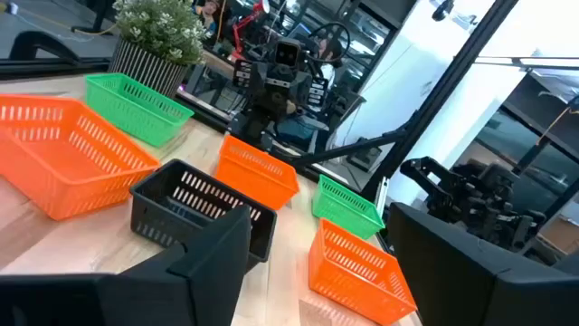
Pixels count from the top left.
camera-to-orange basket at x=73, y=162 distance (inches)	14
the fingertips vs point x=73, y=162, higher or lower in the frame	lower
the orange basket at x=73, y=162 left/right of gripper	left
